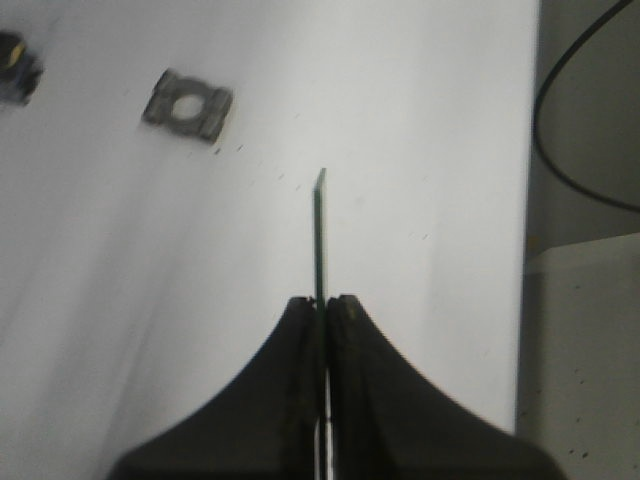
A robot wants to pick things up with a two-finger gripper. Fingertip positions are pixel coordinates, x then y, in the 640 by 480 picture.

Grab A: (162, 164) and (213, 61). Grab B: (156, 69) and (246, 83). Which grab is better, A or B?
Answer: A

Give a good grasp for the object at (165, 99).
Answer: [[140, 95], [240, 125]]

